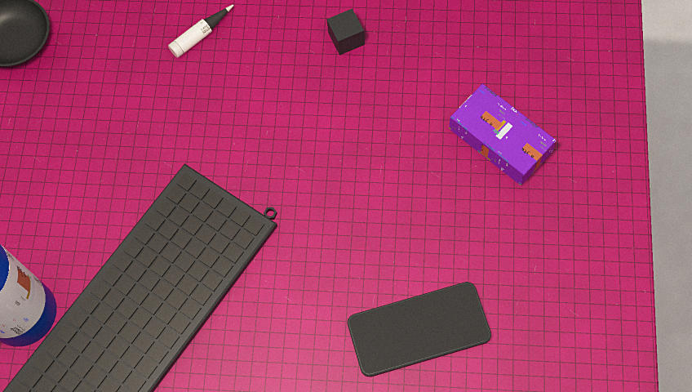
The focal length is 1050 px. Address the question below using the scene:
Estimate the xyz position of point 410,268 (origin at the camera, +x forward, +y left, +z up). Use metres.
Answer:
(1.147, -0.071, -0.079)

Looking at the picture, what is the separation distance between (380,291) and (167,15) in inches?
17.09

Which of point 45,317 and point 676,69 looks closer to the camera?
point 45,317

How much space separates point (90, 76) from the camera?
1254mm

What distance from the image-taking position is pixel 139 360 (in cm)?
110.8

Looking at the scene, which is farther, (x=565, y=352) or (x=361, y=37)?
(x=361, y=37)

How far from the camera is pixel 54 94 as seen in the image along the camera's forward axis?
1.25 meters

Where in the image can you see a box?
[502,134]

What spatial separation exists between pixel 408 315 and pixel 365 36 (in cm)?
34.8

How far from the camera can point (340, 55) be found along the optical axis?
1248 millimetres

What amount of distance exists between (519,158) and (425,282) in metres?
0.17

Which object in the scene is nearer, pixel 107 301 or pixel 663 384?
pixel 107 301

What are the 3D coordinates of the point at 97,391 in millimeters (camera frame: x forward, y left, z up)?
(1100, 260, -204)

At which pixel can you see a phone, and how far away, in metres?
(419,329), 1.114 metres

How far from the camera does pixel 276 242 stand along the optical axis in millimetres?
1166

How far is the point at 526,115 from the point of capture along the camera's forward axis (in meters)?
1.21

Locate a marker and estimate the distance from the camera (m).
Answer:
(197,33), 1.248 m

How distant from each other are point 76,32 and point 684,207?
3.935 feet

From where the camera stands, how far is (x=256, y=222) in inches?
45.57

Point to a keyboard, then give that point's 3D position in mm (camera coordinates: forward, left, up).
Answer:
(150, 293), at (1137, 211, -105)

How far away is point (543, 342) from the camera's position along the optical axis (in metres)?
1.11
